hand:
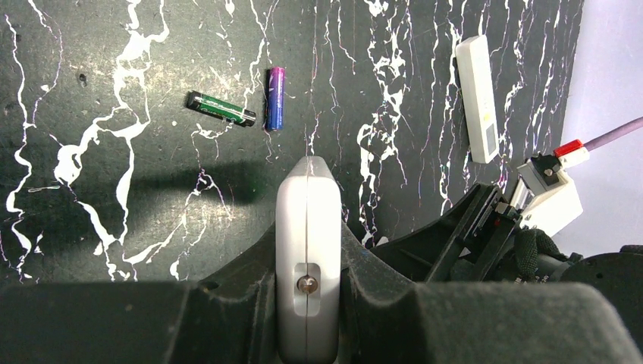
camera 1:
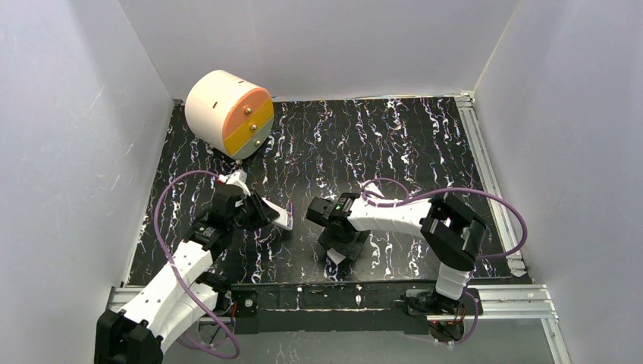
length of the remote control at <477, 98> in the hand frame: 0.150 m.
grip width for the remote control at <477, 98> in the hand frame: 0.036 m.
